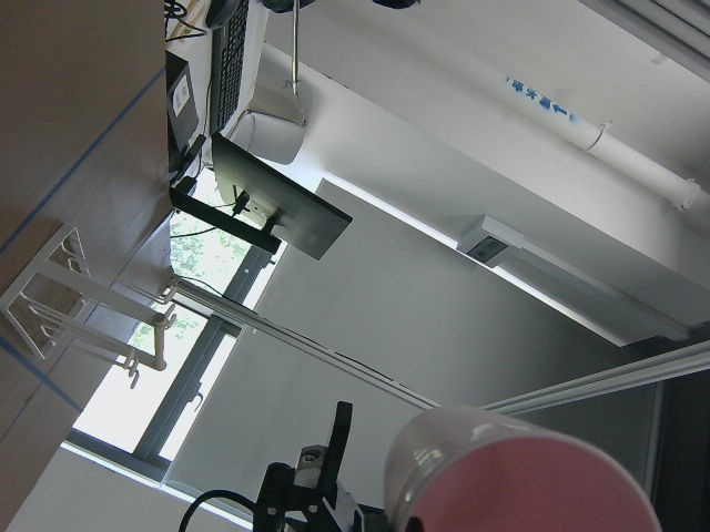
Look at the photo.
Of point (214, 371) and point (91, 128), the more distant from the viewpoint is point (214, 371).
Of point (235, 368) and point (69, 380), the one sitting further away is point (235, 368).
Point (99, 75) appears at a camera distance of 0.572 m.
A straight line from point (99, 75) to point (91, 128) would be 0.068 m long.
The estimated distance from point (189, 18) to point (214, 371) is 2.041 m.
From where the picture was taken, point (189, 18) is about 0.963 m away.
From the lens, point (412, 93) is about 2.370 m away.
